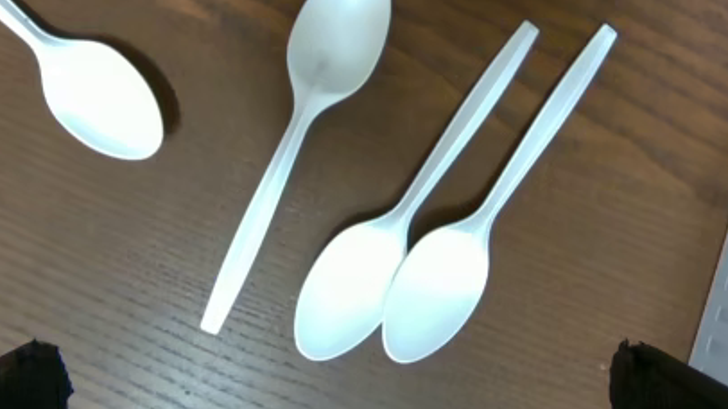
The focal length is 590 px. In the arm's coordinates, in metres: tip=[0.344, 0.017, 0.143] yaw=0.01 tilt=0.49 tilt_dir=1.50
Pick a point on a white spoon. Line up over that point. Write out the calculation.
White spoon: pixel (442, 277)
Spot straight below the gripper: (314, 264)
Offset right in the picture ≈ 0.052 m
Offset up in the picture ≈ -0.006 m
Picture right, in the arm's axes = (cos(yaw), sin(yaw)) = (cos(0.01), sin(0.01)) = (1.000, 0.010)
Picture up, in the arm's axes = (-sin(yaw), cos(yaw)) = (-0.010, 1.000)
Move = offset right × picture right + offset up × picture up = 0.052 × (1.000, 0.010) + (-0.006) × (-0.010, 1.000) = (0.052, -0.005) m
New position = tip + move = (0.344, 0.017) + (0.052, -0.005) = (0.396, 0.012) m
Length of the move = √(0.052² + (-0.005)²) = 0.052 m
Lined up to begin with (within 0.02 m)? 0.052 ≥ 0.02, so no
